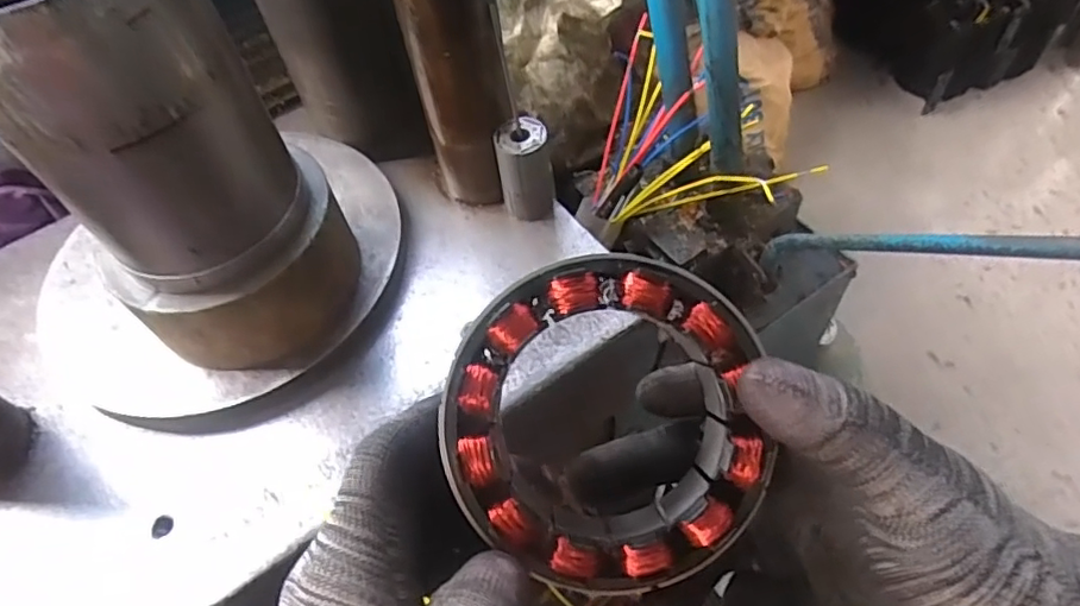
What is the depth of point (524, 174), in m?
0.49
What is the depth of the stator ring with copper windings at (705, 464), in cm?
24.3
